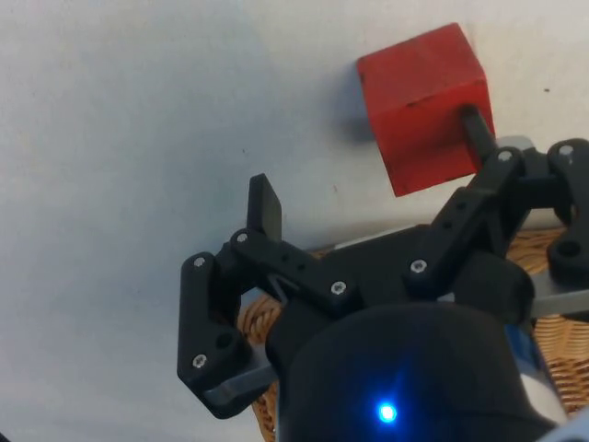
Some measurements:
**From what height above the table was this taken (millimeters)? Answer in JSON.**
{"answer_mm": 250}

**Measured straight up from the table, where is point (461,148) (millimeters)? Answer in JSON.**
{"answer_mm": 51}

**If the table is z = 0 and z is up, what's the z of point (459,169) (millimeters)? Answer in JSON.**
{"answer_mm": 50}

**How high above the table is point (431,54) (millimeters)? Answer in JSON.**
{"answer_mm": 21}

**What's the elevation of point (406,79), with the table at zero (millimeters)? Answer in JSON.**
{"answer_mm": 33}

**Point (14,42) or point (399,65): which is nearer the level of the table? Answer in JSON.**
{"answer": "point (14,42)"}

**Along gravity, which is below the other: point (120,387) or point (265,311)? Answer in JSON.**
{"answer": "point (120,387)"}

